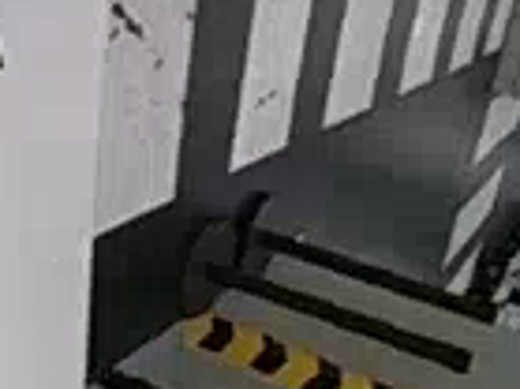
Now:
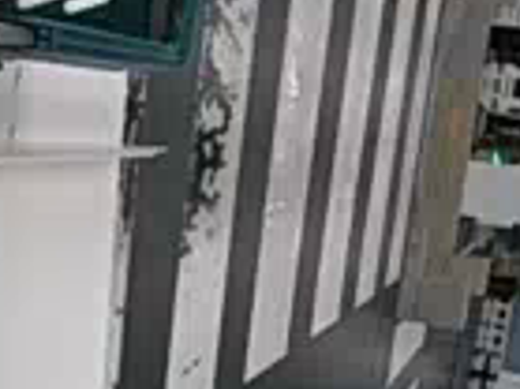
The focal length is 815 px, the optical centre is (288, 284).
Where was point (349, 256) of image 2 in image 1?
[450, 9]
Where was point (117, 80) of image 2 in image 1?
out of view
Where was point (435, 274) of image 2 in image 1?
out of view
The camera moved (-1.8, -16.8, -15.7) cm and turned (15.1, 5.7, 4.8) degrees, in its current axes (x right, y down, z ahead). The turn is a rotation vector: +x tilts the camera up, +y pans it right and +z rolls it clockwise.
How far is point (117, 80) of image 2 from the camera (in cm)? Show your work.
In image 1: out of view, so can't triangulate
Depth ~ 63.5 cm
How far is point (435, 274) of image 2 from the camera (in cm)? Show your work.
In image 1: out of view, so can't triangulate
Depth ~ 713.5 cm
